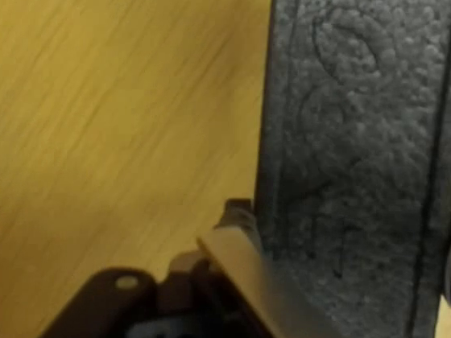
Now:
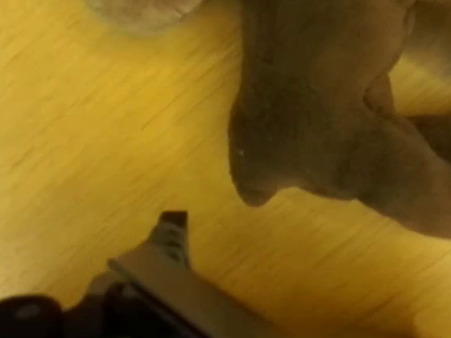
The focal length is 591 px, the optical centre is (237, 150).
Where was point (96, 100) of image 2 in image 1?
out of view
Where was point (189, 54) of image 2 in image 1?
out of view
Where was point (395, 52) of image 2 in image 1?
out of view
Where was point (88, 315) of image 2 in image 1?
on the gripper
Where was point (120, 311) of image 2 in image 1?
on the gripper
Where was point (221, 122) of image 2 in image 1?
out of view
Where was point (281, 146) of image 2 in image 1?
out of view
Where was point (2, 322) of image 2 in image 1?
on the gripper
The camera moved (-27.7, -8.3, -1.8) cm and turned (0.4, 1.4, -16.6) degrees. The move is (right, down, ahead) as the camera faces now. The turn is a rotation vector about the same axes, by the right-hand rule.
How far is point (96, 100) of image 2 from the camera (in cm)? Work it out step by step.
In image 1: out of view, so can't triangulate
Estimated depth ≈ 22.5 cm
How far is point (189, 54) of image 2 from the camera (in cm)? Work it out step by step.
In image 1: out of view, so can't triangulate
Estimated depth ≈ 22.0 cm
